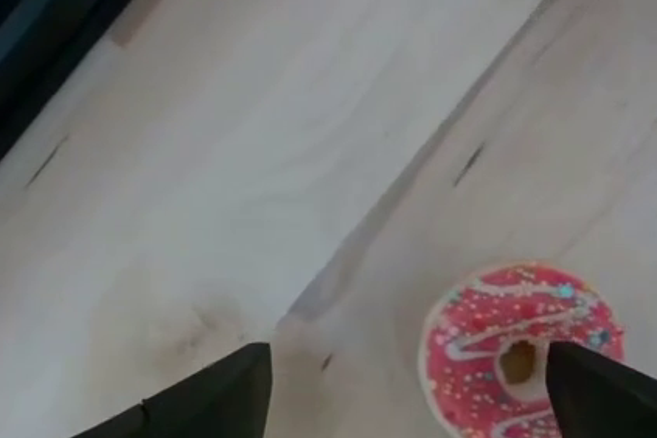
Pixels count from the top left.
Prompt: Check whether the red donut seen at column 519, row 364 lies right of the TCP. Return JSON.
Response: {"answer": true}

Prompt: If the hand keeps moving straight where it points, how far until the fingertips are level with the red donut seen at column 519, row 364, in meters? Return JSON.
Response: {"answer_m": 0.016}

